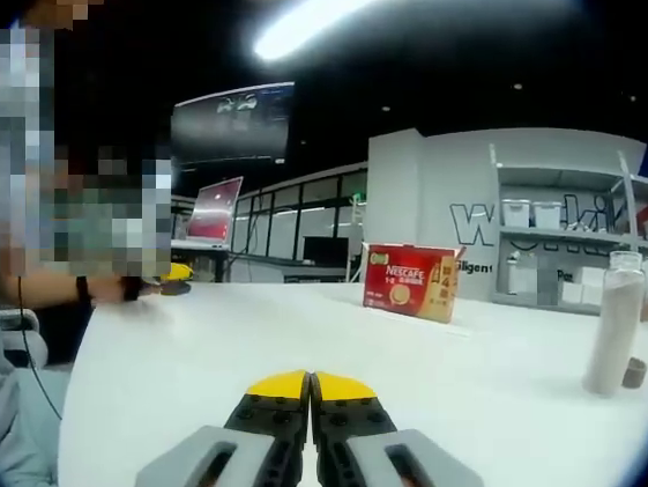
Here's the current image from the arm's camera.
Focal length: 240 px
What is the distance between pixel (477, 176) and pixel (260, 213), measured point to point in meters? Number only.
Answer:
4.74
What is the distance between pixel (172, 356) and pixel (466, 222), measured point to point in meters? Number only.
Answer:
2.84
What is the distance between pixel (186, 144) and pixel (292, 200), measured point to point in meters? Number only.
Answer:
4.27
Is the camera more than 8.8 m away from pixel (260, 213)?
Answer:
No.
Depth-wise, how much farther is pixel (477, 176) than pixel (186, 144) in meters? Number only.
Answer:
1.48
depth of pixel (404, 135)
I need it in meters. Number only.
Answer:
2.77
I'd like the distance from the camera to pixel (466, 222). I need it in meters. Number only.
Answer:
2.40
Which is closer to where the photo was taken from, pixel (292, 200) or pixel (172, 356)?
Answer:
pixel (172, 356)
